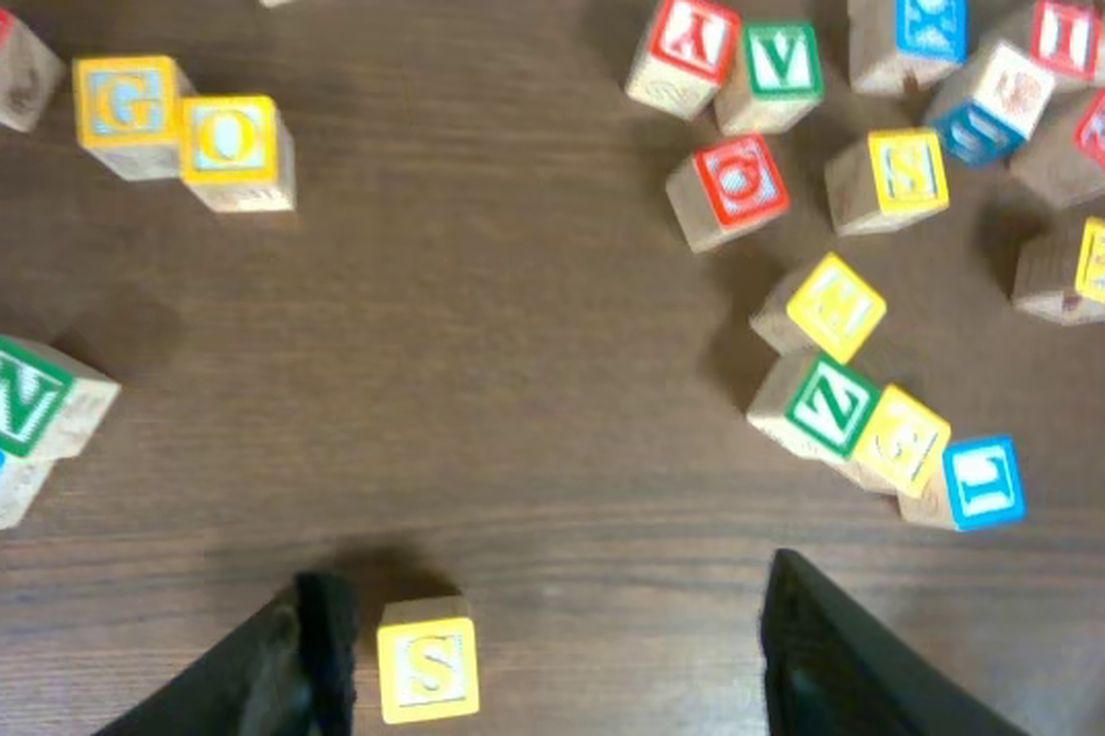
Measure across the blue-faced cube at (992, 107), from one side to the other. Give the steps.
Physical size ≈ 3.9 cm
Opposite edges: (952, 78), (1030, 134)
Size in the image = sqrt((1030 - 952)^2 + (134 - 78)^2) = 96 px
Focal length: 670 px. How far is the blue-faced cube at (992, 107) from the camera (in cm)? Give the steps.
Distance = focal length * physical size / size in the image = 670 * 3.9 / 96 = 27.2 cm
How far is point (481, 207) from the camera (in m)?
0.264
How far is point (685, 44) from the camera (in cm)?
25.0
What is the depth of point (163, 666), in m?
0.232
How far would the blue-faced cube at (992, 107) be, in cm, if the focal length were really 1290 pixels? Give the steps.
Distance = focal length * physical size / size in the image = 1290 * 3.9 / 96 = 52.4 cm
